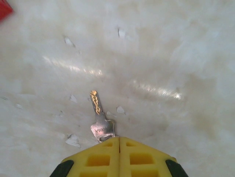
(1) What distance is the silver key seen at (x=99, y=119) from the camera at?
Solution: 14.3 cm
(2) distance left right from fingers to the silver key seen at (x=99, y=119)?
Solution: left 1.8 cm
